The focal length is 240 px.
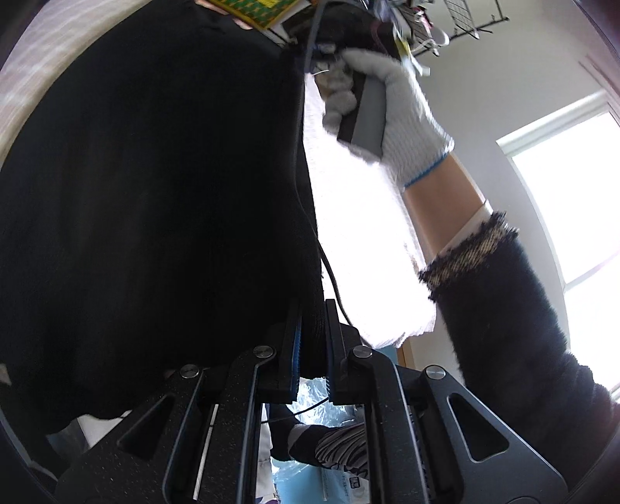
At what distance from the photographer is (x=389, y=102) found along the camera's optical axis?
0.158 m

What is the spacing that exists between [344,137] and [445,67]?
1.731 metres

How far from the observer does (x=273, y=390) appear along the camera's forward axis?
6.3 centimetres

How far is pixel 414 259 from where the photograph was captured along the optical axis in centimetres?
59.6

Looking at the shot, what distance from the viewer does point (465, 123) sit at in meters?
1.012

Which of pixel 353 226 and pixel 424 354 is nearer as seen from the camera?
pixel 353 226

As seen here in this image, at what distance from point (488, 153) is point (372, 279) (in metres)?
1.171

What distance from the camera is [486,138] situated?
3.034ft

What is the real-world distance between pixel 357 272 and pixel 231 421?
0.258 meters

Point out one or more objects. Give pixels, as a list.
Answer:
- large black knit garment (155, 202)
- blue plastic bag (310, 477)
- bright window (574, 202)

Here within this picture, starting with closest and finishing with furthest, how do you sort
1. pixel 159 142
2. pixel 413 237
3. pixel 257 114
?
pixel 159 142, pixel 257 114, pixel 413 237

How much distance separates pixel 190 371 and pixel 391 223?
20.59 inches

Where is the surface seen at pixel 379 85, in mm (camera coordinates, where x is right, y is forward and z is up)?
(58, 161, 135)

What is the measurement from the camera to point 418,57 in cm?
122.5

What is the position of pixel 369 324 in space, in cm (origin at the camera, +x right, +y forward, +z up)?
(8.0, 29.8, -10.5)

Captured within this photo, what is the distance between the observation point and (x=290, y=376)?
0.224 feet

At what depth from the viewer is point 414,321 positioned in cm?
45.0
